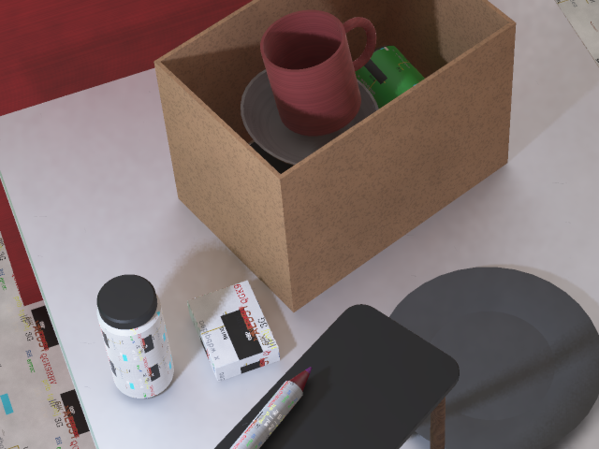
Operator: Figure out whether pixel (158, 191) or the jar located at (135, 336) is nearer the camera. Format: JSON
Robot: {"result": "jar located at (135, 336)"}
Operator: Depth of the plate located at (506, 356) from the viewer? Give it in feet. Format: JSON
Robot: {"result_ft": 5.9}
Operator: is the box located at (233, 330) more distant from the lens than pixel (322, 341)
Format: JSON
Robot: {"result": true}
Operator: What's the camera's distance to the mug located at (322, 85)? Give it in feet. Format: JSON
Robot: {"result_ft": 5.7}
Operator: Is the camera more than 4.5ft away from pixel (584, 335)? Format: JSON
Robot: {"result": true}
